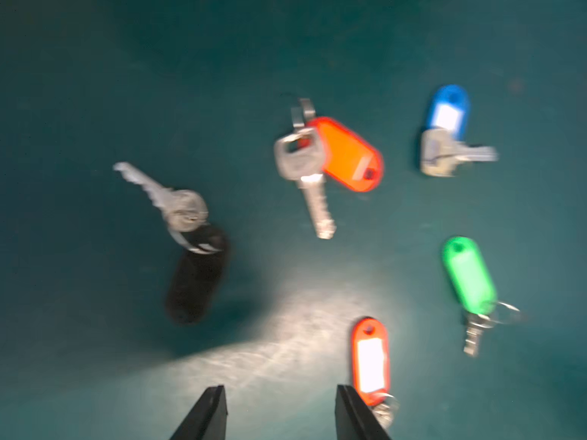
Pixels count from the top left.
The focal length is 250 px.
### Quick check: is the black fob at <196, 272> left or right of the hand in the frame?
left

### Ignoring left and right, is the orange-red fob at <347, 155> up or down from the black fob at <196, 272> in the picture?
up

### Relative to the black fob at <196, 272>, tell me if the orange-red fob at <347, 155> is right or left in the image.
right

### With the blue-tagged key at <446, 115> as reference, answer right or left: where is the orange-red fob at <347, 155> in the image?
left

